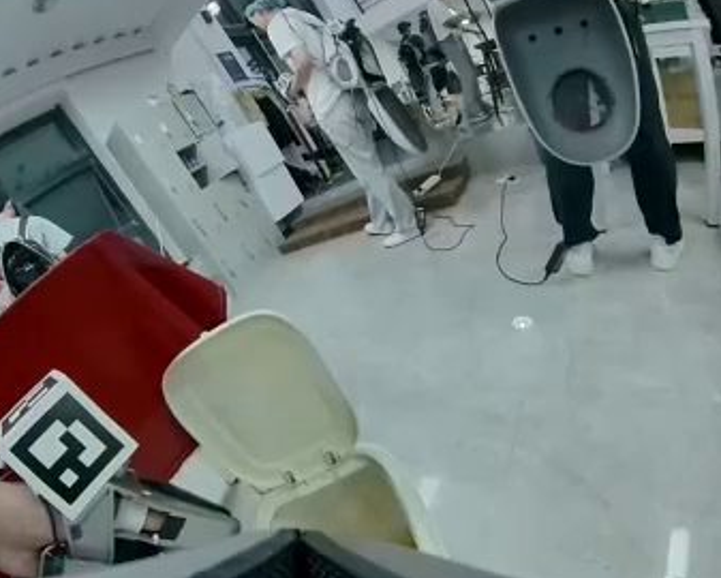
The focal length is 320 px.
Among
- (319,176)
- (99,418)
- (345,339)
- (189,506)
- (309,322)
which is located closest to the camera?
(99,418)

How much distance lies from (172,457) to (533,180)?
8.072 ft

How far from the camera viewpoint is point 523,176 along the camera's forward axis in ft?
7.434

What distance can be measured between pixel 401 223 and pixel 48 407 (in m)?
2.229

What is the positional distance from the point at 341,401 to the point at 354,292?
1457 millimetres

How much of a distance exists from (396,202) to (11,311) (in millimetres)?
2131

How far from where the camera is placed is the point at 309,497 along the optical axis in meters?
0.363

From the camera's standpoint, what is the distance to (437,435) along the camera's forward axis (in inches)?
32.34

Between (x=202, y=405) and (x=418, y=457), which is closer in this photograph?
(x=202, y=405)

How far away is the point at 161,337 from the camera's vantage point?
12.50 inches

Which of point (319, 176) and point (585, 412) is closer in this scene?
point (585, 412)

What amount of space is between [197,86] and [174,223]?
145.0 cm

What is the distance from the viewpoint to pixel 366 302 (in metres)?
1.642

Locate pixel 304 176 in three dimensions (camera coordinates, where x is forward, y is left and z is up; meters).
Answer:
(4.017, 0.649, 1.400)

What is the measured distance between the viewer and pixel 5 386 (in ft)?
0.618

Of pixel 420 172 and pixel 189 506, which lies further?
pixel 420 172

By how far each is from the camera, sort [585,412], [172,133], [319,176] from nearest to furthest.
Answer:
[585,412] < [172,133] < [319,176]

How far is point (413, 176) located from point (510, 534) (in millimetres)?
2584

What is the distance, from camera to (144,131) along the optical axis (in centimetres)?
234.9

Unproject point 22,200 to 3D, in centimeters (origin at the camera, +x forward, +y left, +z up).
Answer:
(199.0, 287.5, 101.4)

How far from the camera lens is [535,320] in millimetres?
1063

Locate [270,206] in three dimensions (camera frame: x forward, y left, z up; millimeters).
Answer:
(3249, 880, 856)

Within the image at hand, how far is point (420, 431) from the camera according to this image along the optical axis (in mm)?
857
